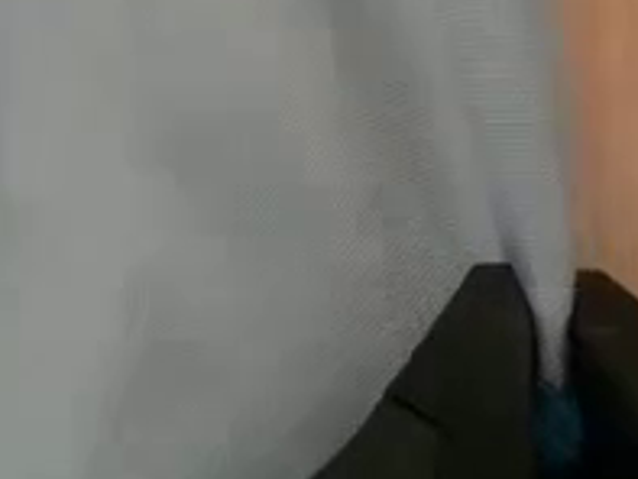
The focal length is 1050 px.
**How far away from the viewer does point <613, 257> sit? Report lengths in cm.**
Roughly 12.3 cm

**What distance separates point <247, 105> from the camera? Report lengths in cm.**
Roughly 13.3 cm

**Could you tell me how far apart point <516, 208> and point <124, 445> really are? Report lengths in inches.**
Roughly 2.2 in

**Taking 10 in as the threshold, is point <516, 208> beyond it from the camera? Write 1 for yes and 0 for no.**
0

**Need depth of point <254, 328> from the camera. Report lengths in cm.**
Roughly 13.1 cm

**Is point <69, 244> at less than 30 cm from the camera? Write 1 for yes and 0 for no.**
1

